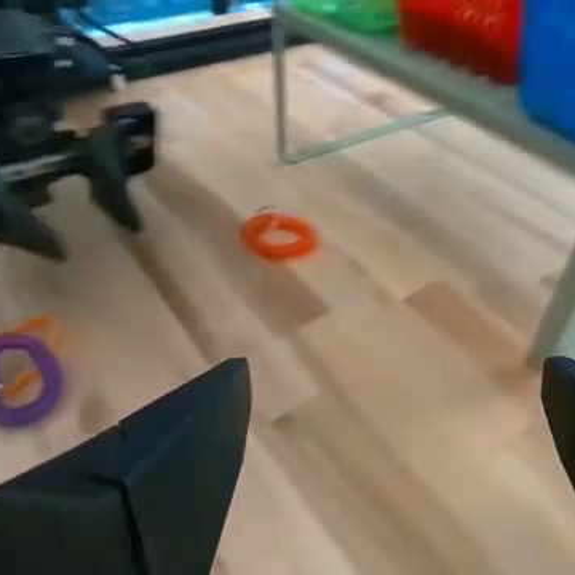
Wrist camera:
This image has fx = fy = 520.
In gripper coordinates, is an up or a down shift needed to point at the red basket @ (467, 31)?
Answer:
For pointing at the red basket @ (467, 31), the required vertical shift in gripper coordinates is up.
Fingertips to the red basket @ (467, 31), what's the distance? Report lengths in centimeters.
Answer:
The fingertips are 24.0 centimeters from the red basket @ (467, 31).
